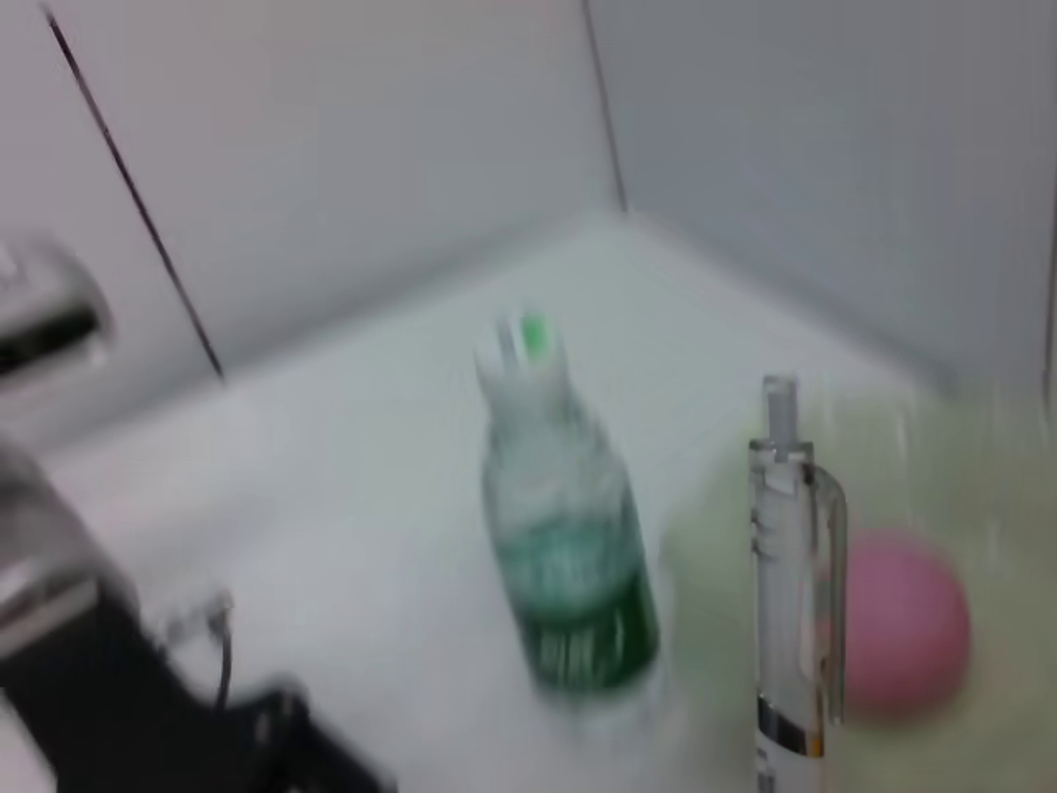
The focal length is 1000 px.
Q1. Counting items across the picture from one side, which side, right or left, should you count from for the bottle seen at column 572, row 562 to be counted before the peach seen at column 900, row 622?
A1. Left.

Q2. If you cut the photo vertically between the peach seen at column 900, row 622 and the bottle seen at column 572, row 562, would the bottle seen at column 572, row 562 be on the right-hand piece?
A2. No.

